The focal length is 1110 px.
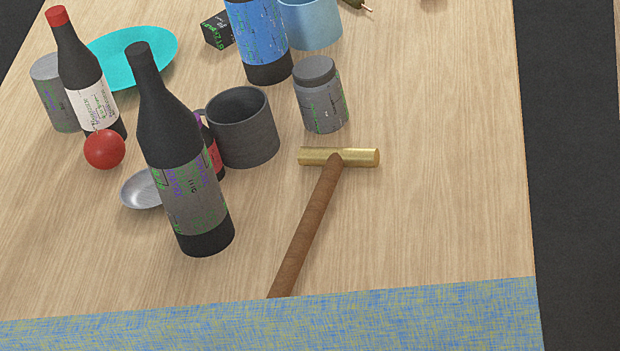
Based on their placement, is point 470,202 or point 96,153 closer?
point 470,202

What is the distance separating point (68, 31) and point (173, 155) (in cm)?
33.9

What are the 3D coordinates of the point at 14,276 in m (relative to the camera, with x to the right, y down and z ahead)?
(-0.396, 0.135, 1.495)

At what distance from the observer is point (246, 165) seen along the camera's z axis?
156.3 cm

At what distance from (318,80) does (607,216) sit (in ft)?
4.262

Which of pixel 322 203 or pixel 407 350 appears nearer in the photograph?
pixel 407 350

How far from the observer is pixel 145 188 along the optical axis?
1.576m

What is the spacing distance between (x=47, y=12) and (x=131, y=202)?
0.292m

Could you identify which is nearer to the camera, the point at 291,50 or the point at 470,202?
the point at 470,202

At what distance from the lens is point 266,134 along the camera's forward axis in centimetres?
155.0

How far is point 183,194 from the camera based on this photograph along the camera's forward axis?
137.4cm

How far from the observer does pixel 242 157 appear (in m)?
1.554

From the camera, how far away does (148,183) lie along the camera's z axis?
1.582 m

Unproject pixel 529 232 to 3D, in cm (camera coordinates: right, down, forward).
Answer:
(26.5, 6.9, 134.7)

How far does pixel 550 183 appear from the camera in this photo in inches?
107.81

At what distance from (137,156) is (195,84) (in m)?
0.180

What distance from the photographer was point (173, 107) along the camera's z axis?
4.343 ft
